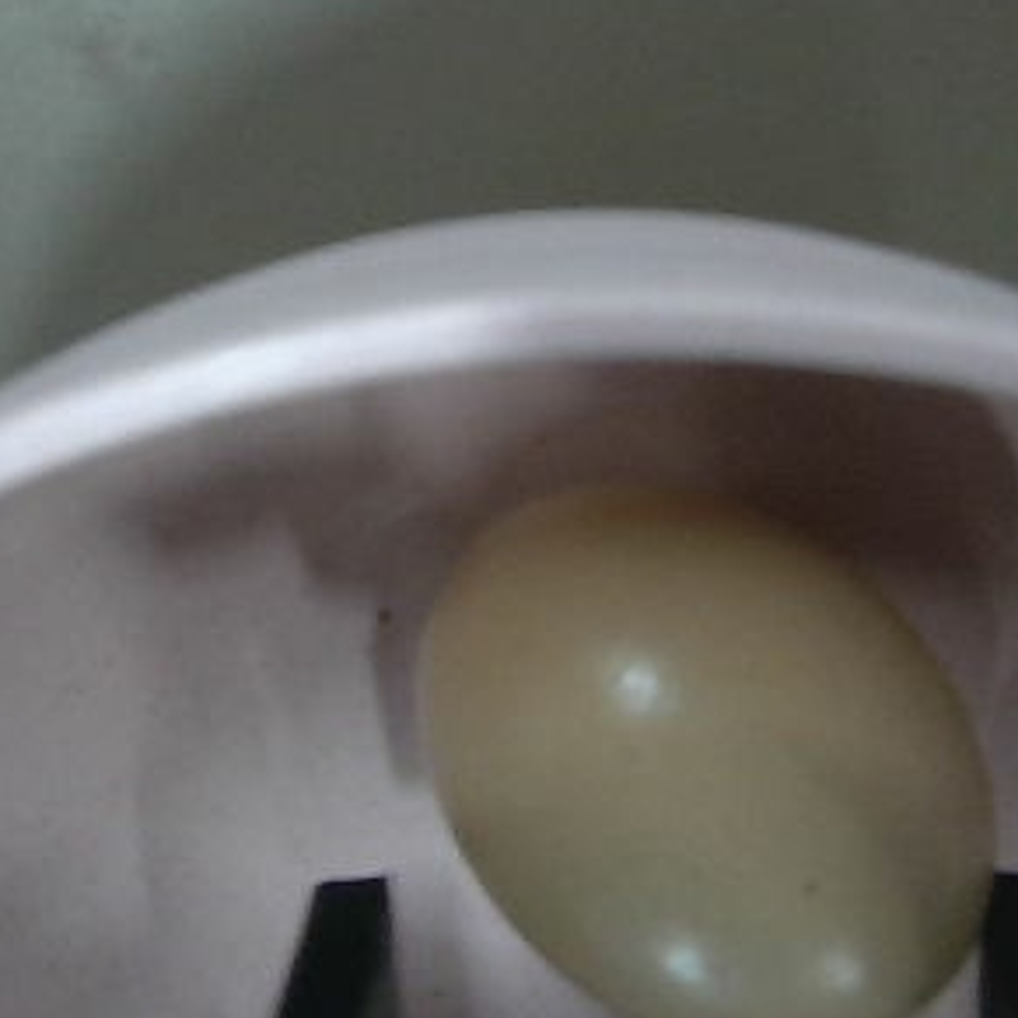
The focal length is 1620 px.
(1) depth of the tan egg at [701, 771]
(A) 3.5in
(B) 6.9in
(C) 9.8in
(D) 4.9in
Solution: D
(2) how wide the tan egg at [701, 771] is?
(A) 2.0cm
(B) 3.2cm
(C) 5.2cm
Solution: C
